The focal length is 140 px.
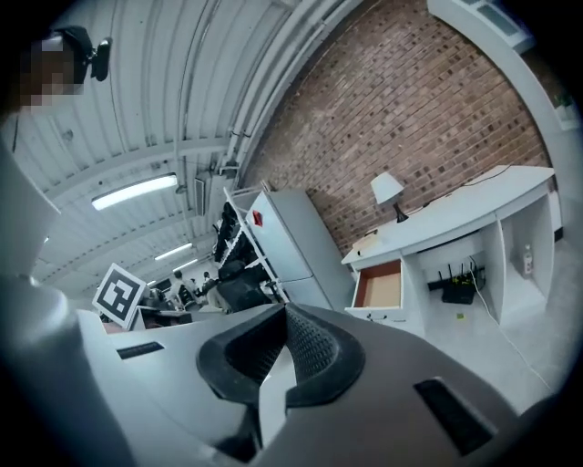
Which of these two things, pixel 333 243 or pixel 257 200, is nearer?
pixel 257 200

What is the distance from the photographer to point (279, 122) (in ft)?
4.77

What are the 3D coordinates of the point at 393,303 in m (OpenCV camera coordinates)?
(0.584, 0.386, 0.615)

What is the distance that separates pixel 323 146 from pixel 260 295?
1848mm

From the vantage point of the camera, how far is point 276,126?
150.2cm

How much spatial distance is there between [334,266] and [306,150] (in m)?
1.28

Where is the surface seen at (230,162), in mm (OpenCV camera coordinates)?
(-913, -1135, 1962)

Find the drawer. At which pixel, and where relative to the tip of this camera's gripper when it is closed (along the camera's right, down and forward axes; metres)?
(379, 285), offset (0.597, 0.277, 0.665)

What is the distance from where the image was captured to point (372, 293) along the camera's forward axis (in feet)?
2.54

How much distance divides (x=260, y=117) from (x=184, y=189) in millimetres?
1480

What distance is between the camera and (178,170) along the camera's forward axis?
66.42 inches

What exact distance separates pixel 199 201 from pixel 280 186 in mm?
1696

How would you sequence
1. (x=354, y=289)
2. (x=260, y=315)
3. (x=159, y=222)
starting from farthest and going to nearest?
(x=159, y=222) → (x=354, y=289) → (x=260, y=315)

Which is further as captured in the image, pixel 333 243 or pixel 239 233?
pixel 239 233

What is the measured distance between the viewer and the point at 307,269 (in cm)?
114.6

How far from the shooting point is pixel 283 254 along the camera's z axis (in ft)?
4.21

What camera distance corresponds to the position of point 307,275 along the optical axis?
115.5cm

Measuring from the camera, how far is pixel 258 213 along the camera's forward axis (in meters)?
1.30
